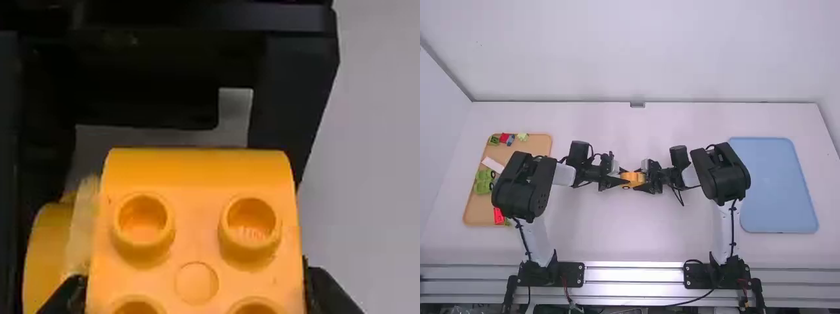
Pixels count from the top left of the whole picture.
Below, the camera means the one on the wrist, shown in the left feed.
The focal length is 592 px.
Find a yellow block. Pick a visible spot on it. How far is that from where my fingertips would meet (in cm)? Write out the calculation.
Where the fingertips would meet: at (197, 304), depth: about 9.5 cm
Yellow block: at (197, 243), depth: about 8.7 cm
Ahead = object depth - fingertip depth = 8.7 - 9.5 = -0.8 cm
Right of the fingertips: about 0.0 cm
Down from the fingertips: about -1.2 cm
Total distance = sqrt(ahead^2 + right^2 + down^2) = sqrt((-0.8)^2 + 0.0^2 + (-1.2)^2) = 1.4 cm
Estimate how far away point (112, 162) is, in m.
0.099
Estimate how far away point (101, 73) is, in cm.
18.5
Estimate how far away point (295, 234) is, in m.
0.088
